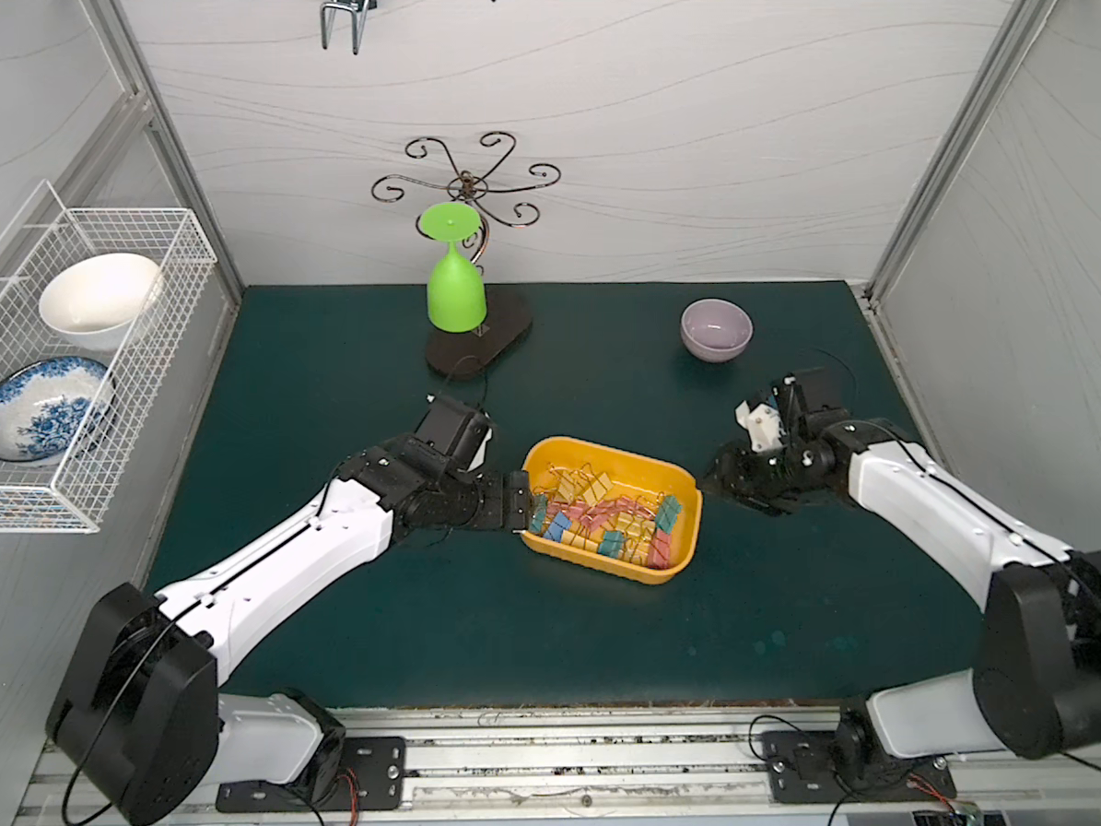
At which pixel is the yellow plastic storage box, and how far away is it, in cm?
(632, 516), 90.6 cm
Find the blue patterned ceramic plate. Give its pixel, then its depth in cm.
(53, 407), 66.6 cm
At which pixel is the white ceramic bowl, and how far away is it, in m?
(95, 310), 0.726 m
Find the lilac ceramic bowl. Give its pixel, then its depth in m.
(713, 328), 1.145 m
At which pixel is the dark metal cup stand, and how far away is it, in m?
(509, 319), 1.183 m
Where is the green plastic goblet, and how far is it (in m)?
(457, 286), 0.914 m
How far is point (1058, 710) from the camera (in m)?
0.436
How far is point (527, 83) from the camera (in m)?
0.961
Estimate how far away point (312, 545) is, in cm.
51.6
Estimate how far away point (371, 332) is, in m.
1.166
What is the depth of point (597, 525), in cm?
93.4
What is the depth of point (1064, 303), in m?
0.853
